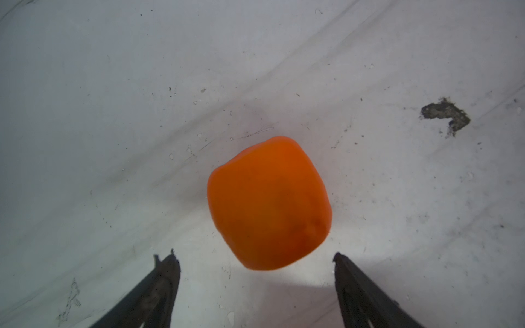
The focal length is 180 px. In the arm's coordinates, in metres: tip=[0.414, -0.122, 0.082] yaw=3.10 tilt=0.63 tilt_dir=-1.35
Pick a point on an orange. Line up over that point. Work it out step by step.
Orange: pixel (268, 202)
Spot straight below the gripper: (257, 267)
Gap right in the picture ≈ 0.008 m
Gap up in the picture ≈ 0.031 m
Picture right, in the arm's axes = (cos(yaw), sin(yaw)) = (cos(3.10), sin(3.10)) = (-0.999, 0.042)
Picture up, in the arm's axes = (-sin(yaw), cos(yaw)) = (-0.042, -0.999)
Move = gap right × picture right + gap up × picture up = 0.008 × (-0.999, 0.042) + 0.031 × (-0.042, -0.999) = (-0.009, -0.031) m
Goal = tip + move = (0.414, -0.122) + (-0.009, -0.031) = (0.405, -0.153) m
Length of the move = √((-0.009)² + (-0.031)²) = 0.032 m
Lined up before moving (within 0.02 m)? 0.032 ≥ 0.02, so no
